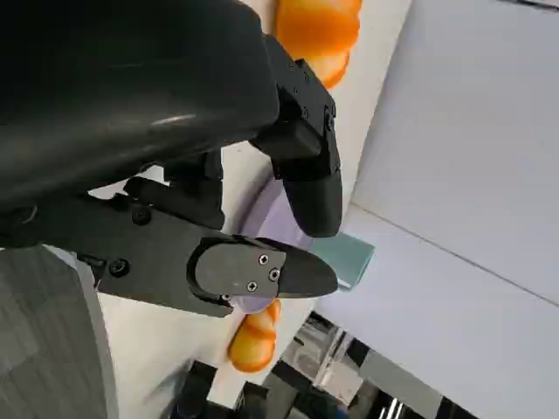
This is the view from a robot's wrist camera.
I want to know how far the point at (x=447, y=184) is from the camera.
579 mm

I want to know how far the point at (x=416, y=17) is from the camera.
502 mm

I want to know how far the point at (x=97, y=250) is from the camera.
76 mm

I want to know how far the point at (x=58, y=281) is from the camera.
1058 mm

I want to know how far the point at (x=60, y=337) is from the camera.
1152 mm

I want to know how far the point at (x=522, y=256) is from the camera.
548 mm

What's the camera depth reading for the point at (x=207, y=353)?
392 mm

